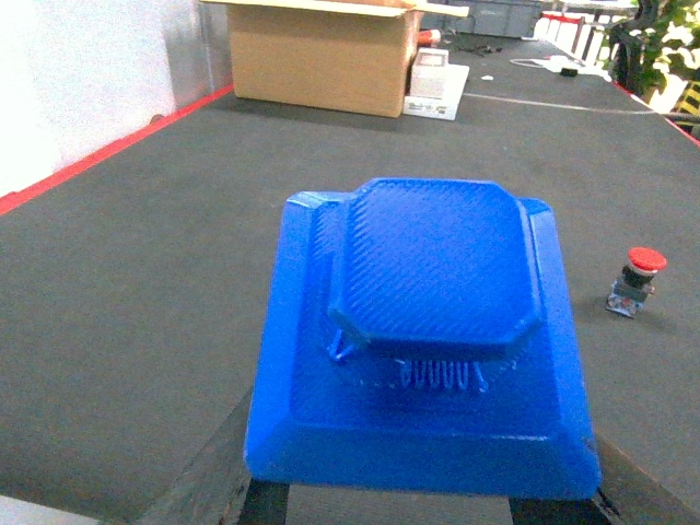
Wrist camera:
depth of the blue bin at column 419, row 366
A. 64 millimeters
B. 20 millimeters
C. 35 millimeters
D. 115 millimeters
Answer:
A
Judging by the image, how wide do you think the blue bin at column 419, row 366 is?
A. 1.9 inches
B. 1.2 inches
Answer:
A
